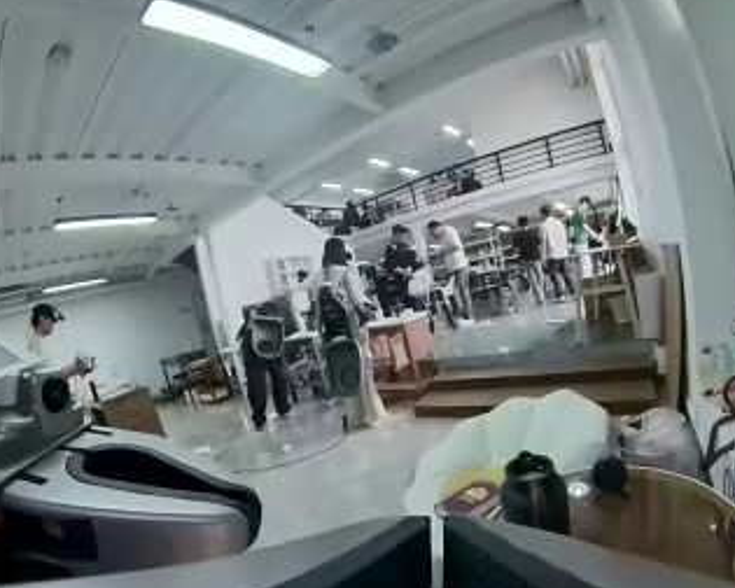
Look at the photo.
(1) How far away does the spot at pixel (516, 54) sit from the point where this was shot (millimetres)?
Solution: 2365 millimetres.
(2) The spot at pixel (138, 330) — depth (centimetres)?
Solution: 548.6 centimetres.
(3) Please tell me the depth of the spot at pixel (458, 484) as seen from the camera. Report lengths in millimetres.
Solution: 1258 millimetres.
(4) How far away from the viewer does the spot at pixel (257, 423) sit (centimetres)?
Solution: 341.9 centimetres.
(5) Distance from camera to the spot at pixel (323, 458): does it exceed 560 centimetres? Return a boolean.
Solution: False
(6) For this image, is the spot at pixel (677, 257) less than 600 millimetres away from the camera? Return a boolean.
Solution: False
